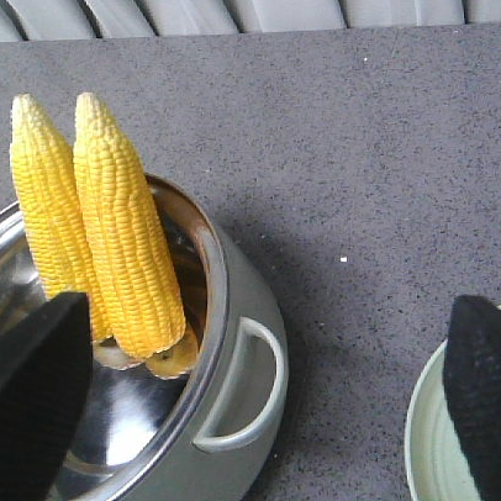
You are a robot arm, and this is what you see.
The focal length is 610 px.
Input: How far should the fingers shift up or down, in the wrist frame, to be in line with the pot, in cm?
Output: Down by 16.2 centimetres.
Input: State the lateral offset of the pot with respect to the gripper tips. Measure in cm.
Output: Left by 4.2 centimetres.
Input: After a 9 centimetres push forward along its pointing axis, is the end effector still shy of the pot? (Y/N)
Output: Y.
